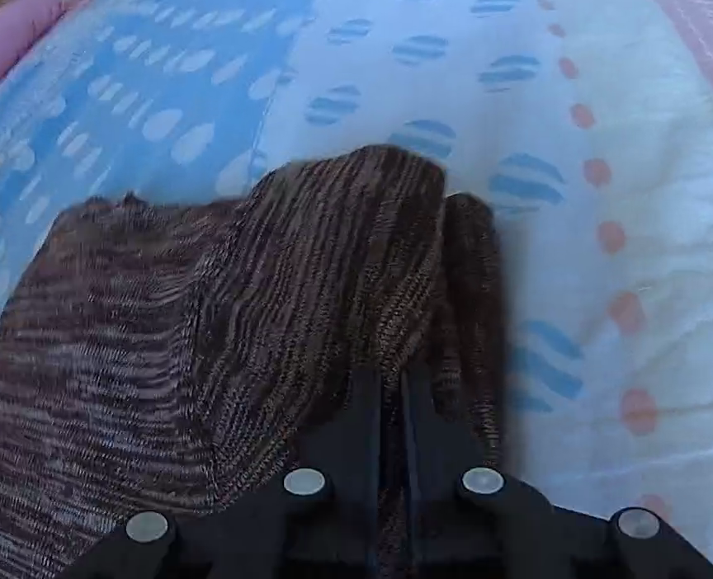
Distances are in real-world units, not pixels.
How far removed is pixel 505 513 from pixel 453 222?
0.100 metres

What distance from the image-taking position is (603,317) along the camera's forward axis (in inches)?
5.45

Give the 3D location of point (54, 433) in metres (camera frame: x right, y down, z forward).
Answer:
(-0.104, 0.051, 0.147)

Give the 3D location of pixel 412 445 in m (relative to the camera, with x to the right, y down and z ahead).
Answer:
(0.010, 0.029, 0.090)

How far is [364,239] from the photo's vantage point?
137mm

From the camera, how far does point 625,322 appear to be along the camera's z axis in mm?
135

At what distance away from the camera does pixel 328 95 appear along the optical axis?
9.78 inches

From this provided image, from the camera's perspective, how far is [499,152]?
18.8 cm

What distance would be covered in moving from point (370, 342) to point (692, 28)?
228 millimetres

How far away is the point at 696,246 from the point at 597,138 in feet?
0.203

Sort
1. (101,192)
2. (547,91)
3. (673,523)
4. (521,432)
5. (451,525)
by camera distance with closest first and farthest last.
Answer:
(451,525), (673,523), (521,432), (547,91), (101,192)

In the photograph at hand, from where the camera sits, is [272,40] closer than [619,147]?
No

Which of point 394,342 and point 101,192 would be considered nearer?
point 394,342

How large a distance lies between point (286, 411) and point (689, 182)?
0.505 ft

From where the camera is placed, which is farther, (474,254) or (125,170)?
(125,170)

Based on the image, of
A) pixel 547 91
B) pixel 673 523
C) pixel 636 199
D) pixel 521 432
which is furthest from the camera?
pixel 547 91

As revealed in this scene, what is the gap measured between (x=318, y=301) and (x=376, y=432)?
4.7cm

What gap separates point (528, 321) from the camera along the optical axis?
0.147 m

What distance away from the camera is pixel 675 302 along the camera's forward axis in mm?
131

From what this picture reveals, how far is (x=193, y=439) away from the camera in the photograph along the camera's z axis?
13.3 centimetres

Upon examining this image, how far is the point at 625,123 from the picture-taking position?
174 millimetres

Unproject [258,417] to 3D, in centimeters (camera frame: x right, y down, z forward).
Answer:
(-2.5, 3.3, 12.7)

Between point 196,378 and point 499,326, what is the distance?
0.089 m
